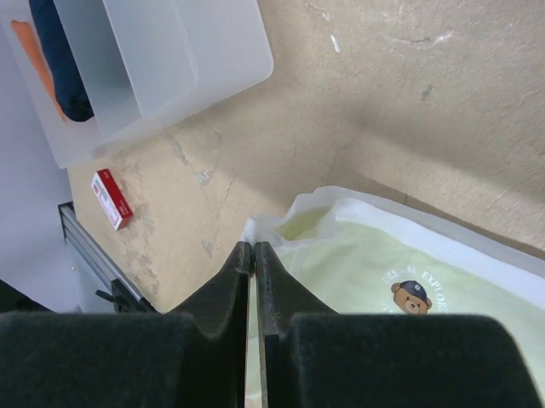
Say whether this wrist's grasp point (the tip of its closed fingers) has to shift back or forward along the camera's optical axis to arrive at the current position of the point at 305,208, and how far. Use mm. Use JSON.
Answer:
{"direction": "forward", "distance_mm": 69}

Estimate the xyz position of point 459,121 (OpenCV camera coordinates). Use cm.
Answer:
(7.9, -3.5, 16.0)

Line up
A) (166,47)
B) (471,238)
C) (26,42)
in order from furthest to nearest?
(26,42)
(166,47)
(471,238)

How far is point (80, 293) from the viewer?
74.1cm

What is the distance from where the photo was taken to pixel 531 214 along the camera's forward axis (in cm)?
15.3

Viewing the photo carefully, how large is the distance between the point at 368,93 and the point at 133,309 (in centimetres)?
45.2

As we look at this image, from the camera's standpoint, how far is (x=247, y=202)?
0.906 feet

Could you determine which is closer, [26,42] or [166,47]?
[166,47]

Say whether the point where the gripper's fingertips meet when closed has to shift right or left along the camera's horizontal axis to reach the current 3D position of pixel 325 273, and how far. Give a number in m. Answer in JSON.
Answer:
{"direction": "right", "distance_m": 0.039}

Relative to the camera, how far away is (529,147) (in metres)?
0.146

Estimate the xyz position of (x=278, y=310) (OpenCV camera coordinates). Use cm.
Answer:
(0.1, 2.3, 7.8)

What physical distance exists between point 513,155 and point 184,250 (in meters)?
0.295

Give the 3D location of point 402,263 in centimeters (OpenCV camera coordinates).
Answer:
(6.7, 3.1, 19.3)

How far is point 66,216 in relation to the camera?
2.063ft

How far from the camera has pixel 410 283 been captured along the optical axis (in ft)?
0.638

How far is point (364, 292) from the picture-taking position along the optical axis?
21.4 cm

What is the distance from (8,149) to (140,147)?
11.92 inches

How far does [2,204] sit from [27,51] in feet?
1.054

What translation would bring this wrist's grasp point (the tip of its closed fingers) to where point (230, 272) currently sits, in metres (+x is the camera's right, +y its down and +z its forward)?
(-0.004, 0.002, -0.045)

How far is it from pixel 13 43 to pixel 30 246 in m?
0.400

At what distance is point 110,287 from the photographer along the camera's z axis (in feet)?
1.889

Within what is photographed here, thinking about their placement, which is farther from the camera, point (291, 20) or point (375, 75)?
point (291, 20)

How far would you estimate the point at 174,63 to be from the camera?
0.630 ft

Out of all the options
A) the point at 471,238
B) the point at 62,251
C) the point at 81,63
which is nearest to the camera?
the point at 471,238

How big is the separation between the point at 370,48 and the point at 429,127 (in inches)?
1.83

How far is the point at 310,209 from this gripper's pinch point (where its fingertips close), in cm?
7.5

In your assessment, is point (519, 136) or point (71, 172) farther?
point (71, 172)
